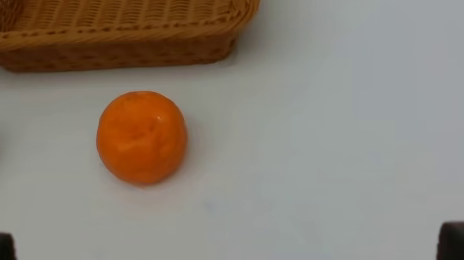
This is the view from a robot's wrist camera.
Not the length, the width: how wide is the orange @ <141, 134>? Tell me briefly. Around 68 millimeters across.
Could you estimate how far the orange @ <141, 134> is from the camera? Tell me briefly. Looks like 445 millimeters.
